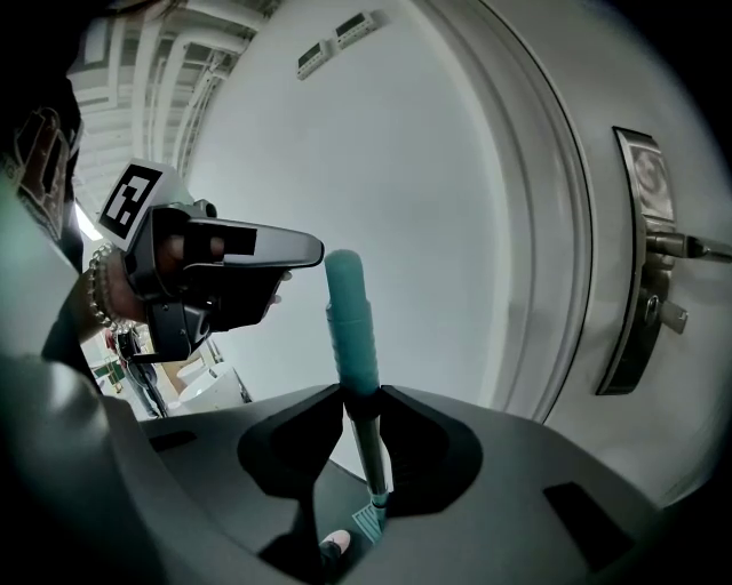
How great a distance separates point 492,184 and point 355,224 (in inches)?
7.63

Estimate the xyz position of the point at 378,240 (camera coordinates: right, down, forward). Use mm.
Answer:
(18, -80, 248)

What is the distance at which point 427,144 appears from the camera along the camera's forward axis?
6.67 inches

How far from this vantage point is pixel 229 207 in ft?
1.676

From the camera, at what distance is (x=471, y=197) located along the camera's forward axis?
166 mm

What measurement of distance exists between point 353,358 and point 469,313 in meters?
0.184

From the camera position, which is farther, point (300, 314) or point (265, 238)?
point (300, 314)

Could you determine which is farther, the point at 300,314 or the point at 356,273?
the point at 300,314

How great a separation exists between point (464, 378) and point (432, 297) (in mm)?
140

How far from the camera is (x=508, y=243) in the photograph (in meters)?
0.145

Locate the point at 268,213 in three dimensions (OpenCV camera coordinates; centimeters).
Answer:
(-24.6, -20.5, 37.8)

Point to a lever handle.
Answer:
[665,247]

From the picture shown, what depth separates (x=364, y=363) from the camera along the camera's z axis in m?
0.089

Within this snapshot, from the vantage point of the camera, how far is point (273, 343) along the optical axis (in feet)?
1.876

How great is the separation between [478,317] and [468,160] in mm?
192

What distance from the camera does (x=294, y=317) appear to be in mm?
438

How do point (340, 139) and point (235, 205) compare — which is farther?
point (235, 205)

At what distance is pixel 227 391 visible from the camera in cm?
145.9
